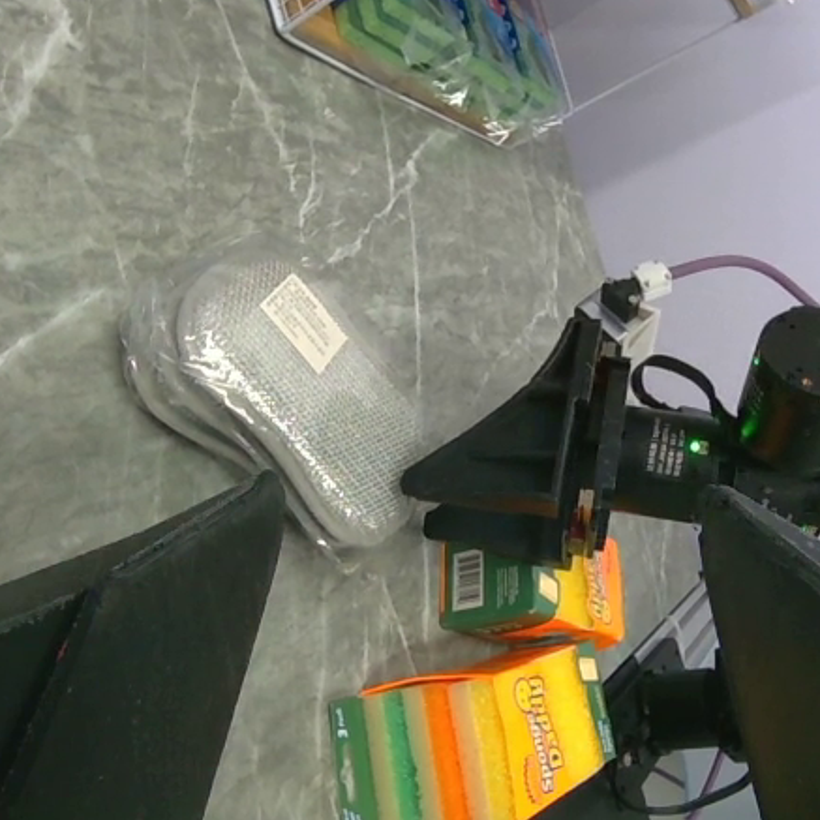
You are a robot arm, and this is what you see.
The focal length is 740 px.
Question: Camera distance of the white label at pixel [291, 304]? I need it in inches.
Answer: 13.0 inches.

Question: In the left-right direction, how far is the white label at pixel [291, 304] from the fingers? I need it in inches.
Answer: Left by 3.9 inches.

